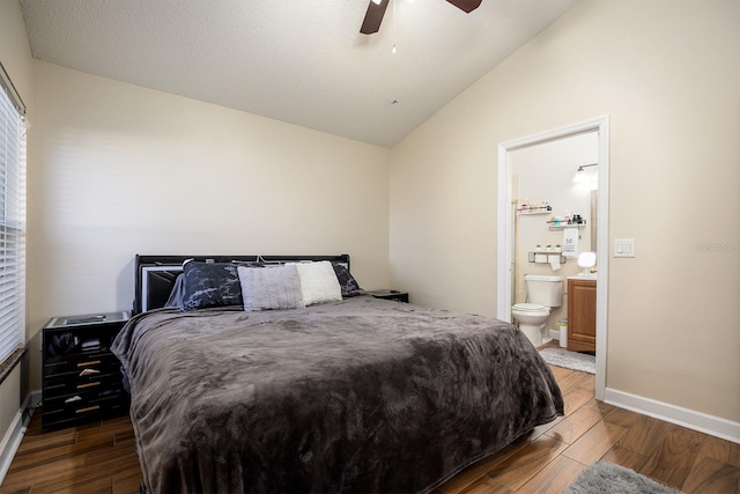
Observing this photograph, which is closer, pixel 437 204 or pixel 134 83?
pixel 134 83

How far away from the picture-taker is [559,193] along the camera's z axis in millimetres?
4457

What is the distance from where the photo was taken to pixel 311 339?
5.73 ft

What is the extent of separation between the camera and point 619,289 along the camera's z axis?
2549mm

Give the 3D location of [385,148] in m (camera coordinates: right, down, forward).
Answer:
(0.20, -1.28, 4.54)

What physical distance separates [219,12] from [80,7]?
813mm

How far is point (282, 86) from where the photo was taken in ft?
10.3

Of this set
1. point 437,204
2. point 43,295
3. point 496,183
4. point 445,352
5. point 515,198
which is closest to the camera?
point 445,352

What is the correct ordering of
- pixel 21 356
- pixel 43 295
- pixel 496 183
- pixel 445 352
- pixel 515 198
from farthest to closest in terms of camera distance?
1. pixel 515 198
2. pixel 496 183
3. pixel 43 295
4. pixel 21 356
5. pixel 445 352

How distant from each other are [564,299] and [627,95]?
255 centimetres

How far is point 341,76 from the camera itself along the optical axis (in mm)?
3129

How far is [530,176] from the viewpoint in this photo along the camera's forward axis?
4.72m

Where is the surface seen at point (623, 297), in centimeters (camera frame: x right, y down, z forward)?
(184, 37, 253)

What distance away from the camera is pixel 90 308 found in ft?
8.73

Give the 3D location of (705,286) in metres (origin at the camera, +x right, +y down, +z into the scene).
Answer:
(2.11, 0.25, 2.19)

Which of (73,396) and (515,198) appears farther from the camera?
(515,198)

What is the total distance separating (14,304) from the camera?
2.15 m

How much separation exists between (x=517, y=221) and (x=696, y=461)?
3.34 metres

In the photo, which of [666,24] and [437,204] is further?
[437,204]

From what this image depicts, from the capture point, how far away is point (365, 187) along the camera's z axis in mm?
4328

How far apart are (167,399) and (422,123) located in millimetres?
3750

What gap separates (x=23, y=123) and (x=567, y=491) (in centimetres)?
367

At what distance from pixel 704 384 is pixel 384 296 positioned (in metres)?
2.54
